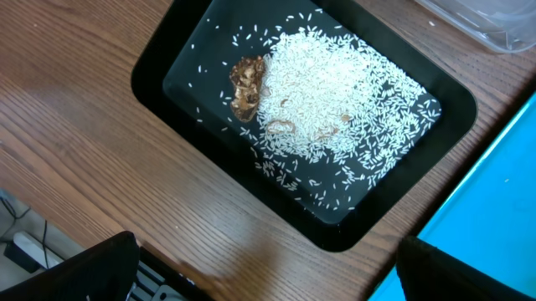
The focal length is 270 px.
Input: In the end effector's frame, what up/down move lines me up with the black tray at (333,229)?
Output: 129 millimeters down
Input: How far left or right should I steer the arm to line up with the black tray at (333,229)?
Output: 69 millimeters right
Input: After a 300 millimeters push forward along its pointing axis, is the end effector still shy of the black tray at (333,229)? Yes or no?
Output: no
